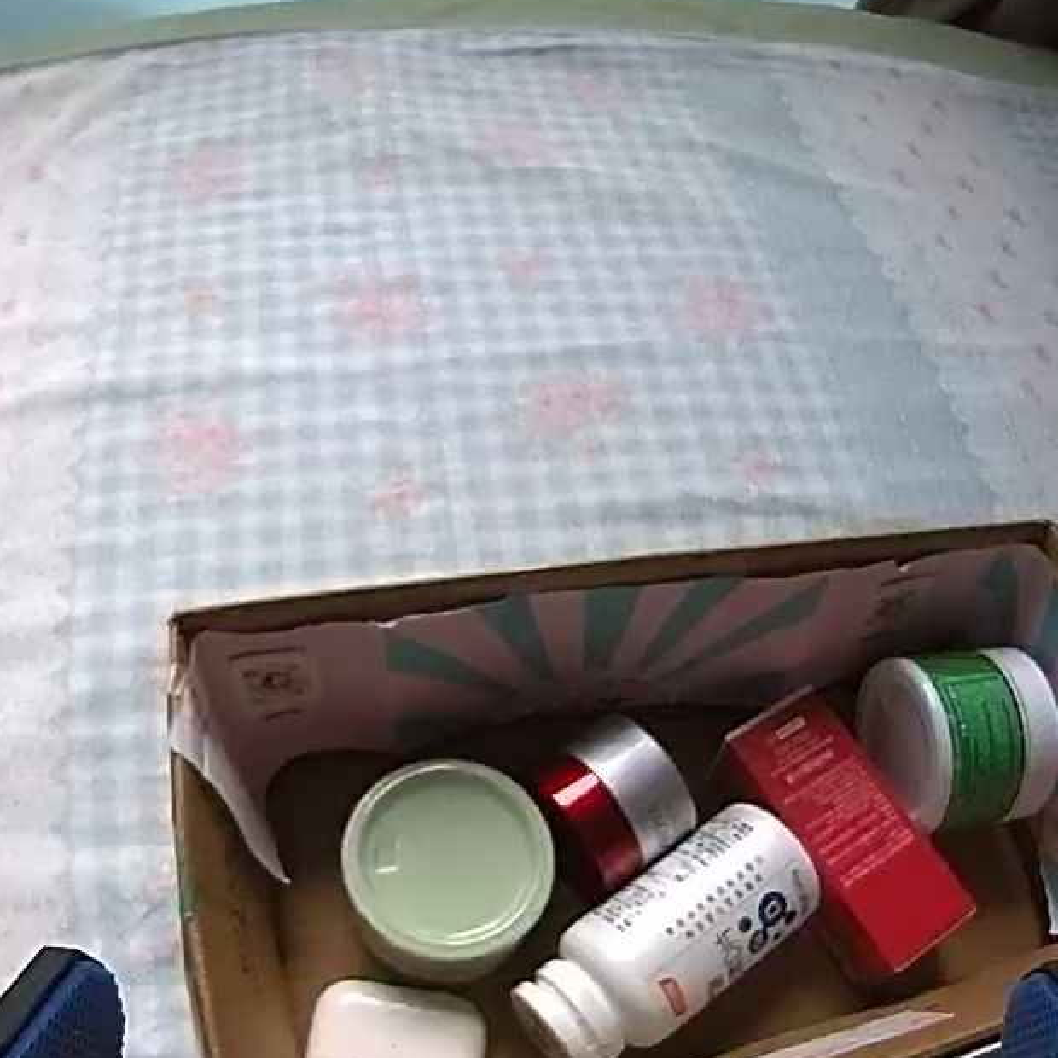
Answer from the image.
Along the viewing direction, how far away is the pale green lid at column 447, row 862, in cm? Depth: 34 cm.
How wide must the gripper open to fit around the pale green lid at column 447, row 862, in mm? Maybe 69 mm.
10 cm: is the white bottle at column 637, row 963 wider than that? no
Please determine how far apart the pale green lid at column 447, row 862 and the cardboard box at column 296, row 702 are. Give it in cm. 8 cm or so.
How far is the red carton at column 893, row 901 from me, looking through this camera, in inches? 14 in from the camera.
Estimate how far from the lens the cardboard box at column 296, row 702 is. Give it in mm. Estimated at 353 mm.
